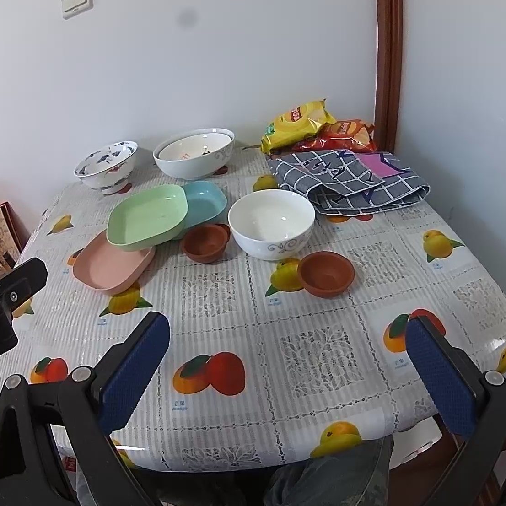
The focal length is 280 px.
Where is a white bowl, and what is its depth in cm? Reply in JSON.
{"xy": [272, 222], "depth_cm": 43.9}
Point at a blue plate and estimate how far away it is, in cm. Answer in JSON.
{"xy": [206, 199], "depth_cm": 52.6}
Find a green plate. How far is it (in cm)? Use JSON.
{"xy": [150, 218], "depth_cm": 44.1}
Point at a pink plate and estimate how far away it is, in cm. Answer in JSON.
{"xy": [110, 270], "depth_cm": 39.0}
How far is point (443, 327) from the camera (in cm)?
30.0
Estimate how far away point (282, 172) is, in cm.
50.8
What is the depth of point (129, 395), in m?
0.071
